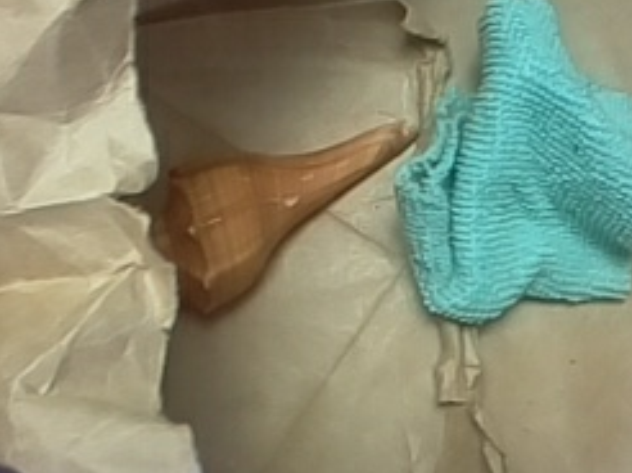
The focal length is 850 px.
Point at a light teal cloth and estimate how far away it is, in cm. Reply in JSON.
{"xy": [540, 183], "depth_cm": 20.1}
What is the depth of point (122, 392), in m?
0.111
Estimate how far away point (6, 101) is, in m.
0.112
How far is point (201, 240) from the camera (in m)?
0.193
